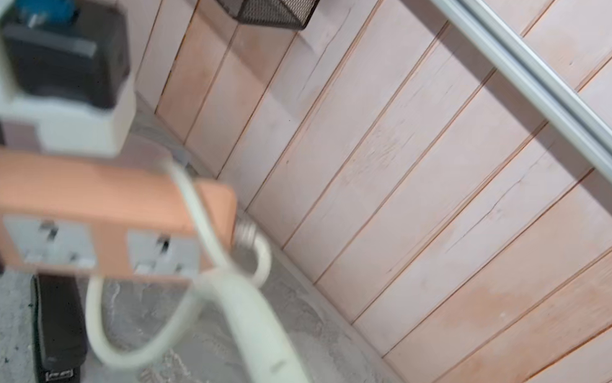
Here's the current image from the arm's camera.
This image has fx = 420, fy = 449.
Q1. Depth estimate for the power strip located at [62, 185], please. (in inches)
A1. 8 inches

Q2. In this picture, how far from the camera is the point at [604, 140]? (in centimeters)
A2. 35 centimeters

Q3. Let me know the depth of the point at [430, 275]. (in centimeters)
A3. 52 centimeters

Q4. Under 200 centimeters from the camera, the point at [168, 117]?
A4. yep

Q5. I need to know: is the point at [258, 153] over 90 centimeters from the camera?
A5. nope

